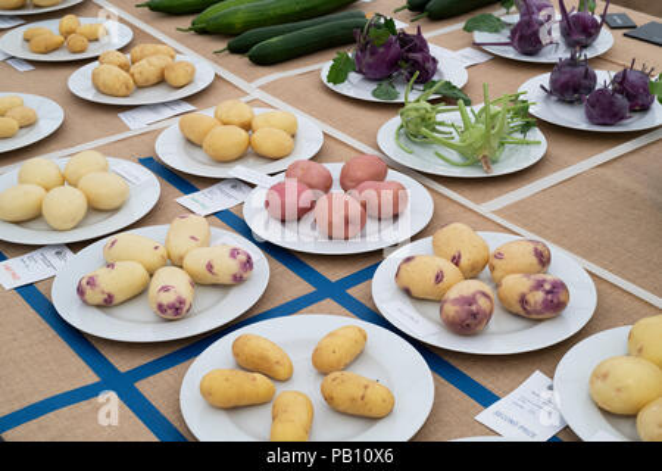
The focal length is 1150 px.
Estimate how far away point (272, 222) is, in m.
1.425
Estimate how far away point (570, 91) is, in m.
1.726
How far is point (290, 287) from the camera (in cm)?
134.1
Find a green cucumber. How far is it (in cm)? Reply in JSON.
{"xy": [281, 30], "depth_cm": 205.2}
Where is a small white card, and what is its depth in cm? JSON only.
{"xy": [525, 411], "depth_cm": 114.7}
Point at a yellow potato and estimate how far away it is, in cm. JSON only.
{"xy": [236, 389], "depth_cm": 110.1}
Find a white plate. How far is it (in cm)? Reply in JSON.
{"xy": [306, 379], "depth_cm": 116.5}
